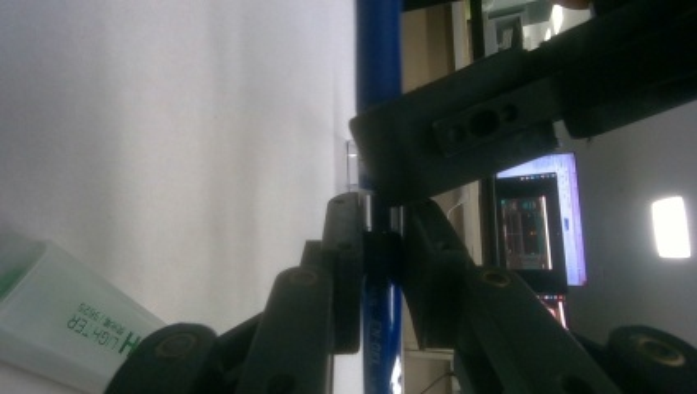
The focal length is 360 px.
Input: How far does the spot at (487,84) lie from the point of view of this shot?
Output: 0.072 m
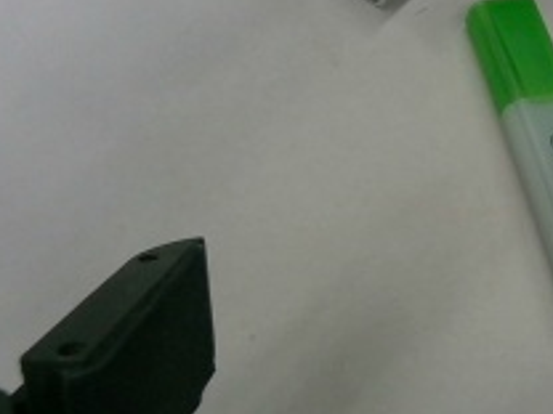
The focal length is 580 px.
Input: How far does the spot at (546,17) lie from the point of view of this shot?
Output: 0.196 m
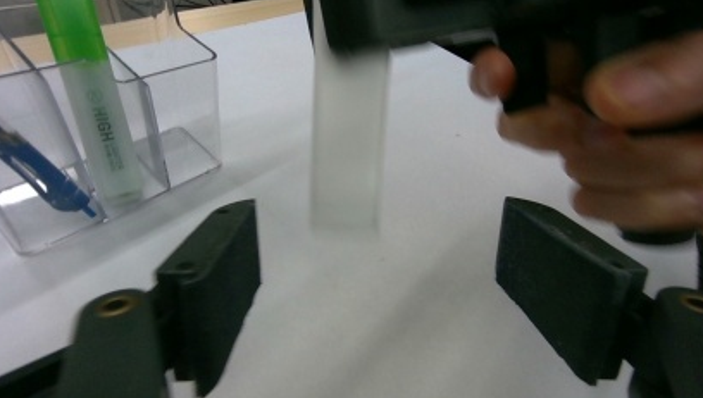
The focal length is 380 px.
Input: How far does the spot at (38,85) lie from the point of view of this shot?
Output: 0.154 m
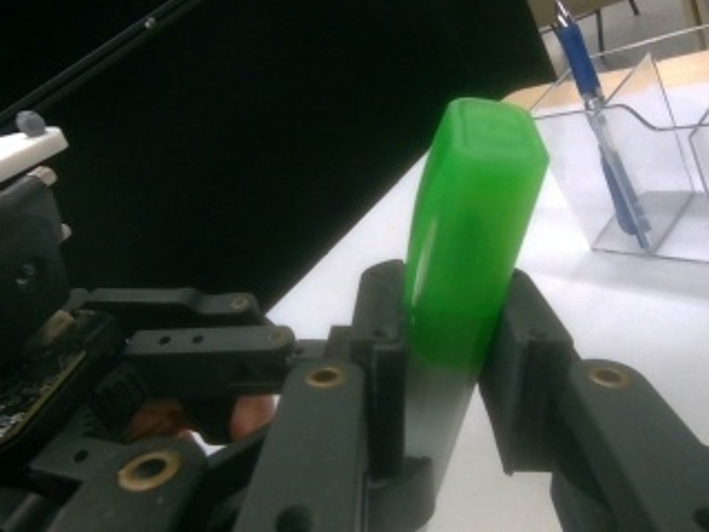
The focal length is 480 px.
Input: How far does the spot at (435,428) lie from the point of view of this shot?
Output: 0.095 m
